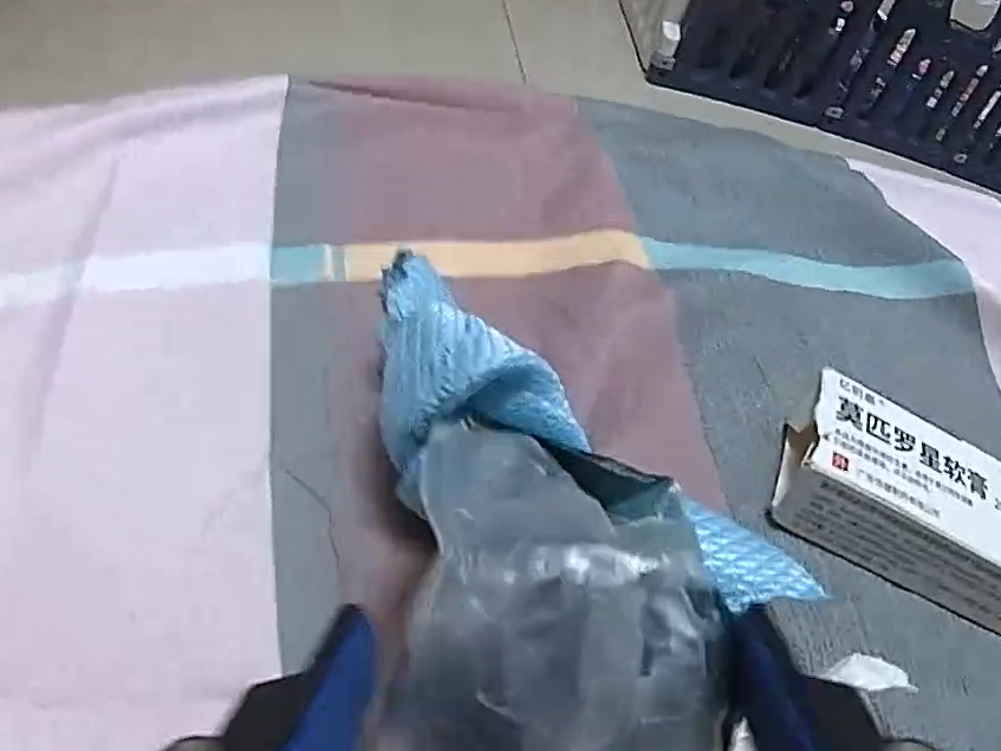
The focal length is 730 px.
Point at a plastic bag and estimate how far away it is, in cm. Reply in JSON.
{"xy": [556, 687], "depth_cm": 10.0}
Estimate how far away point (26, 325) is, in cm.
16.4
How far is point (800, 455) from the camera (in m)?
0.192
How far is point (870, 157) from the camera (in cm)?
134.9
